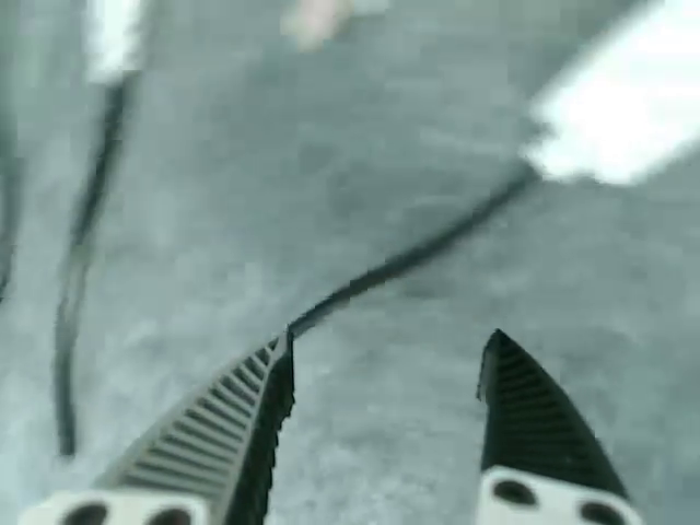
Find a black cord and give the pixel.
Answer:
[405, 264]

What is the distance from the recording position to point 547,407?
0.09m

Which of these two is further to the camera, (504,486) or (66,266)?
(66,266)

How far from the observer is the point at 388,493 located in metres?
0.16

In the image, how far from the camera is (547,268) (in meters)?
0.13

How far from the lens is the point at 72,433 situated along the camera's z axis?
0.591ft

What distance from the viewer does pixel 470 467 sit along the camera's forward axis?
0.505 feet

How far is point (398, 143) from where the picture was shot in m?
0.13

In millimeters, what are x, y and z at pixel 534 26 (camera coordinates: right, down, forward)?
(44, -53, 114)

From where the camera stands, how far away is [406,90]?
0.407ft

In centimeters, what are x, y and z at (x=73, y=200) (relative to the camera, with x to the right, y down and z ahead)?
(-8.3, -1.8, 15.4)

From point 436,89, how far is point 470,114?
10 mm

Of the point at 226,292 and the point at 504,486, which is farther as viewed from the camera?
the point at 226,292

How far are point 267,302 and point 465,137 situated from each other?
2.89 inches

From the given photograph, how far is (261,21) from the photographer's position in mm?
128

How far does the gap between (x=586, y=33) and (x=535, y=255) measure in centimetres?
5.4

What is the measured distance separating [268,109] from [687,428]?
0.15m
